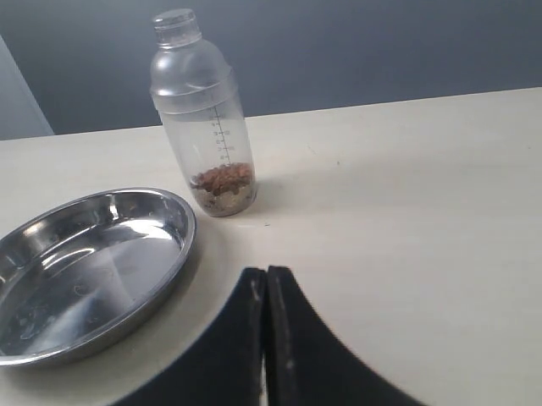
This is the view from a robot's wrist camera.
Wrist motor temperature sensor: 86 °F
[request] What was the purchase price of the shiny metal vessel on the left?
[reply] The purchase price of the metal vessel cannot be determined from the photograph.
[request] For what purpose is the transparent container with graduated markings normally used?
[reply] Holding and measuring contents
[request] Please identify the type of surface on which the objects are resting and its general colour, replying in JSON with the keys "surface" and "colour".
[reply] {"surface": "tabletop", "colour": "light beige"}
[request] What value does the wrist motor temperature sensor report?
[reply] The wrist motor temperature sensor reports 86 °F.
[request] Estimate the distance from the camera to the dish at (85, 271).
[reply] 16.1 inches
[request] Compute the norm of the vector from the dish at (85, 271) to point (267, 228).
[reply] 7.1 inches
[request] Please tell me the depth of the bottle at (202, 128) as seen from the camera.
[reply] 15.2 inches
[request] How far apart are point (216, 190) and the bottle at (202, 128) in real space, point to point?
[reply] 2.7 inches
